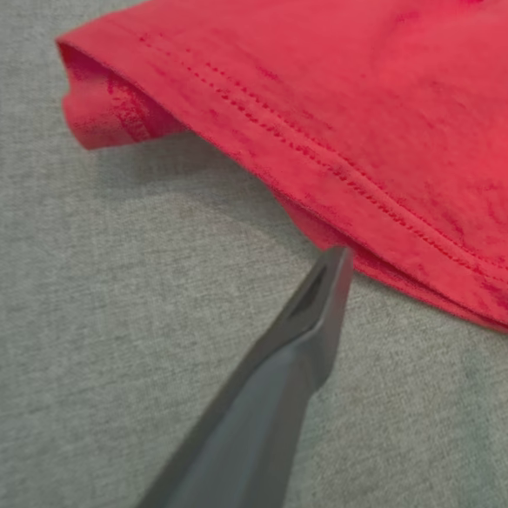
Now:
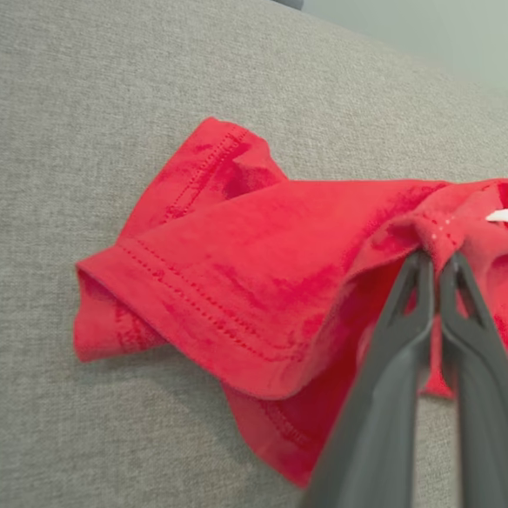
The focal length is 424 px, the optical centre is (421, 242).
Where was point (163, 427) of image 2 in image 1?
[206, 236]
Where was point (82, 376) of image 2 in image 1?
[110, 192]
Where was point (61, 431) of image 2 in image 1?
[96, 245]
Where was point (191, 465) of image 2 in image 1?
[243, 272]
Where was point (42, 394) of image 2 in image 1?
[71, 212]
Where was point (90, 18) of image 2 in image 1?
out of view
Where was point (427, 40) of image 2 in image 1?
out of view
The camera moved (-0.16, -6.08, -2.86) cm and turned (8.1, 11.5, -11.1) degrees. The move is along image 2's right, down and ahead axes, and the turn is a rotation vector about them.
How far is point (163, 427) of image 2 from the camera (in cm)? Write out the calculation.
In image 1: (206, 236)
Lens distortion: small
Corrected for the turn = (206, 236) rotated by (-8.1, -11.5, 11.1) degrees = (85, 243)
Disparity in y = 243 - 427 = -184 px
Pixels from centre = 243 - 242 = 1 px
Depth = (focal length * move down - pixels from centre * move ahead) / disparity = (424 * (-6.08) - 1 * (-2.86)) / (-184) = (-2577.92 - (-2.86)) / (-184) = -2575.06 / (-184) = 14.0 cm
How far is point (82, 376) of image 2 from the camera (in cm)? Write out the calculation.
In image 1: (110, 192)
Lens distortion: too large to triangulate
Depth by eye ~ 13.2 cm
